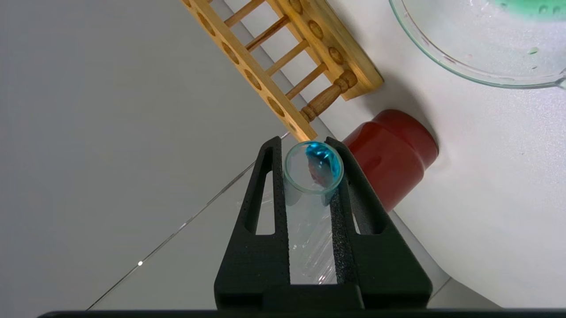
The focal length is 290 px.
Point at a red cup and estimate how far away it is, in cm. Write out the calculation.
Location: (391, 145)
Endpoints: (373, 118), (416, 185)
Size in the image = sqrt((416 - 373)^2 + (185 - 118)^2) = 80 px
True size ≈ 7.2 cm
Depth = focal length * true size / size in the image = 290 * 7.2 / 80 = 26.1 cm
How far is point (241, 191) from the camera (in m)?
0.451
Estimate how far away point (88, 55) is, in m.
0.398
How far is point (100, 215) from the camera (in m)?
0.408
